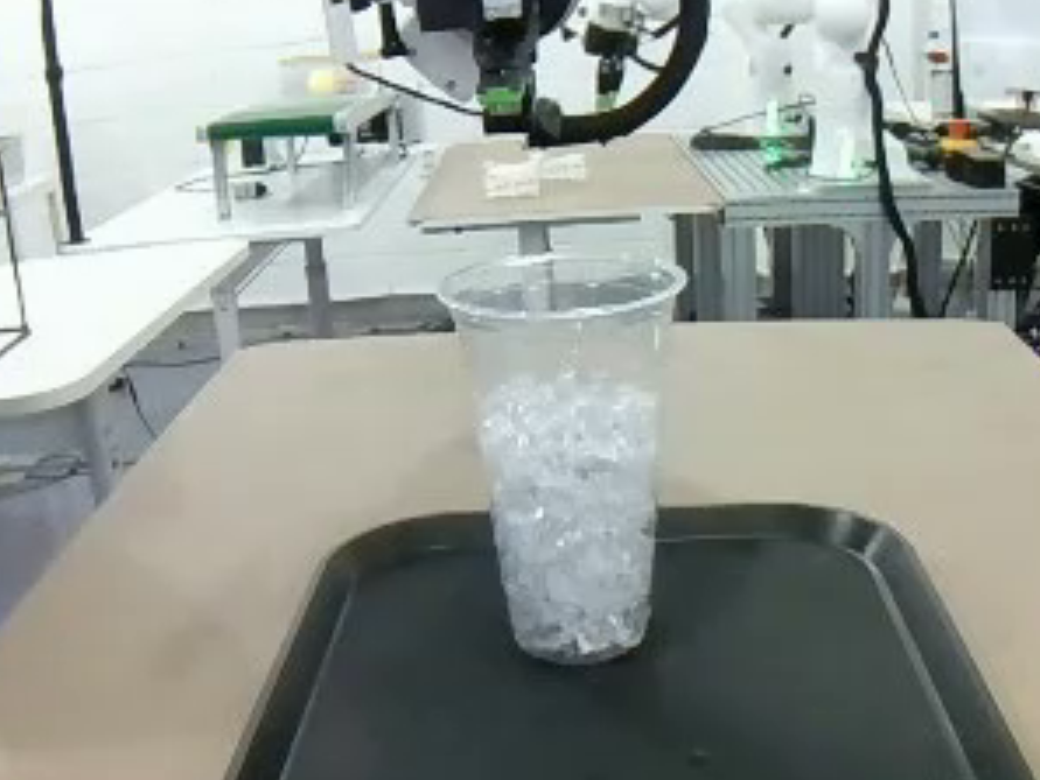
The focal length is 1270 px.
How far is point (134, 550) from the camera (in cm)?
62.6
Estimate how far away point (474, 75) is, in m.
0.715
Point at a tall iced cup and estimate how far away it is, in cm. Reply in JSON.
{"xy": [565, 330], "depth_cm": 42.3}
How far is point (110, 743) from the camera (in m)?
0.464
